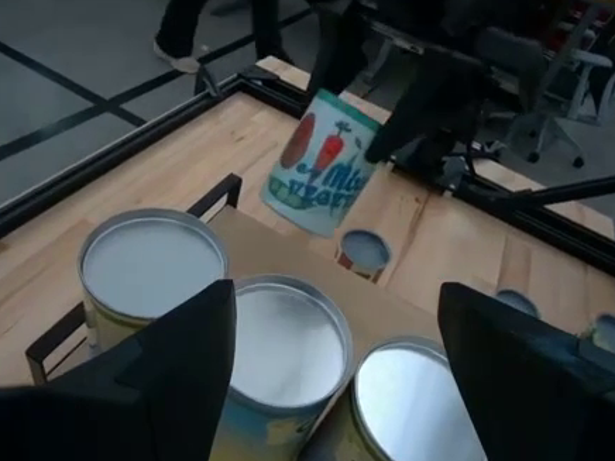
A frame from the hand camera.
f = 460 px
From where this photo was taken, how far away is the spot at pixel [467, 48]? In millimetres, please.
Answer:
275 millimetres
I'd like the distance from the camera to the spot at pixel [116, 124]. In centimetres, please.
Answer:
217 centimetres
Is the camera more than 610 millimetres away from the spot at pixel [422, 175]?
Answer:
yes
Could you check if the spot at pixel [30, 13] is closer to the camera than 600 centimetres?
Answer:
yes
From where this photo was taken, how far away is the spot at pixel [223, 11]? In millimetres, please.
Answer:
3454 millimetres
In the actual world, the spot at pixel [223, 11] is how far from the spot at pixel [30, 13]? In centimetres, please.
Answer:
132 centimetres
